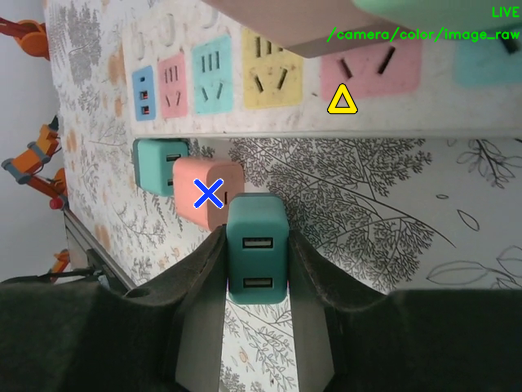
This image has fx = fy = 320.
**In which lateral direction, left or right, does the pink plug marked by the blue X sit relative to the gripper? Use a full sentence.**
The pink plug marked by the blue X lies to the gripper's left.

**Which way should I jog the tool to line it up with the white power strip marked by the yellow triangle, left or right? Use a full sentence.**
To line up with the white power strip marked by the yellow triangle, the gripper must shift right.

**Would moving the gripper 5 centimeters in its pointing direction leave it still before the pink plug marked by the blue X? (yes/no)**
No

